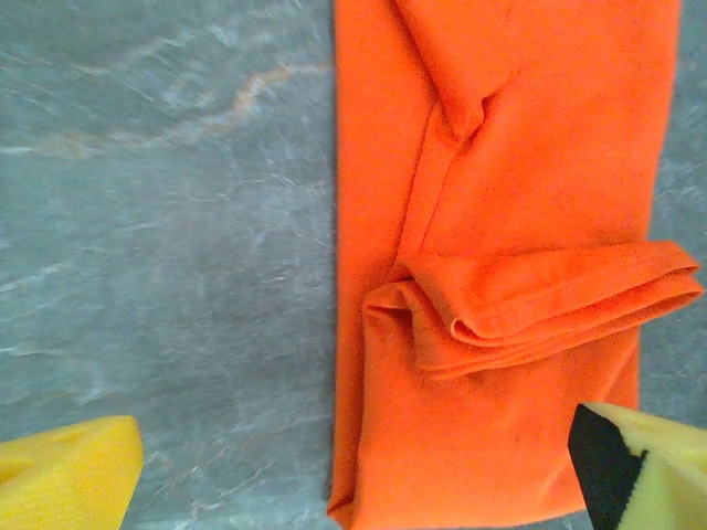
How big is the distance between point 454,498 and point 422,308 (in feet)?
0.285

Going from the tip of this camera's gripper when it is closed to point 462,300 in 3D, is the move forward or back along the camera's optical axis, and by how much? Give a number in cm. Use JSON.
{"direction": "forward", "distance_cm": 5.7}

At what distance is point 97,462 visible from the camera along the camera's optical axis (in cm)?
8.0

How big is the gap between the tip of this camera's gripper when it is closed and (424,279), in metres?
0.075

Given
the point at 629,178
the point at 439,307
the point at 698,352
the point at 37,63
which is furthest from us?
the point at 698,352

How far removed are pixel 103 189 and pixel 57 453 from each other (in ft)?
0.434

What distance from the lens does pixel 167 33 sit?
183mm

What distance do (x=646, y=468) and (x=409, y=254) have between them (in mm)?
138

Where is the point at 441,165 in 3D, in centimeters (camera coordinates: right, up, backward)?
(4.4, 4.7, -20.3)

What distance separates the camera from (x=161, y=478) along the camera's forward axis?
184 millimetres

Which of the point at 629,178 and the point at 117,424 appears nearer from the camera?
the point at 117,424

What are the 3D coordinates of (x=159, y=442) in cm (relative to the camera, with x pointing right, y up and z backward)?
(-8.0, -7.5, -18.4)

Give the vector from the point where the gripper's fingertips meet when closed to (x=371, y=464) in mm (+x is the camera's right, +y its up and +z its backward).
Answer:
(8, -45, -80)

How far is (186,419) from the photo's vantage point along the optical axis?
0.612ft

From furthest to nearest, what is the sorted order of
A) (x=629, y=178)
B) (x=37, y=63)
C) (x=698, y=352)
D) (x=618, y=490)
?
(x=698, y=352) → (x=629, y=178) → (x=37, y=63) → (x=618, y=490)

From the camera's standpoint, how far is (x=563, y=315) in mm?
181

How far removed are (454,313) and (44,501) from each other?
116 millimetres

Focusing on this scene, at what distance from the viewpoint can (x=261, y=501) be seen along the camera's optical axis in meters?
0.195

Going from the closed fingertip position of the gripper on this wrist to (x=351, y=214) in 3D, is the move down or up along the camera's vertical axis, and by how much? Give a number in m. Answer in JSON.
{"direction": "up", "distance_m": 0.058}

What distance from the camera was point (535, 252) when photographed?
0.205 m

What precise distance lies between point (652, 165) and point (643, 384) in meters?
0.124

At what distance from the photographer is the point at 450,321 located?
147 millimetres

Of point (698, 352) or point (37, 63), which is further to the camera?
point (698, 352)

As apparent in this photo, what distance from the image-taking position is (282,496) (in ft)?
0.646

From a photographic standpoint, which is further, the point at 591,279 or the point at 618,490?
the point at 591,279

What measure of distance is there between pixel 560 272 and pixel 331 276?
10.1 centimetres

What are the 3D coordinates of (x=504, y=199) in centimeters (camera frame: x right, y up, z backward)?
(7.7, 3.3, -21.3)
